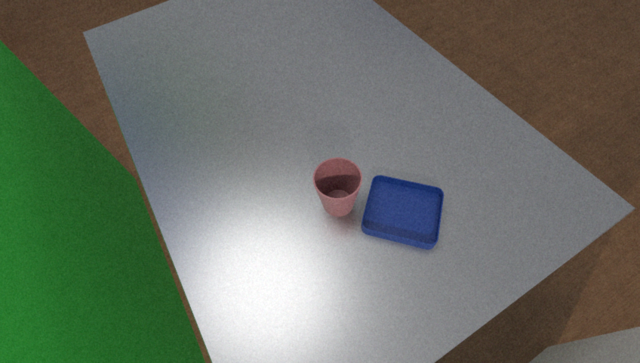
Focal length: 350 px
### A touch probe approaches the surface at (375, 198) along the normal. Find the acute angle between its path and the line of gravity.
0 deg.

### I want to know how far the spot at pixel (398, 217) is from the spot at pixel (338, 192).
12 cm.

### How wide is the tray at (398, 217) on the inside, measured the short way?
12 cm.

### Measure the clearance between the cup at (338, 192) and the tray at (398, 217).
2 cm.

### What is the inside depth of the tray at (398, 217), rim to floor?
2 cm.

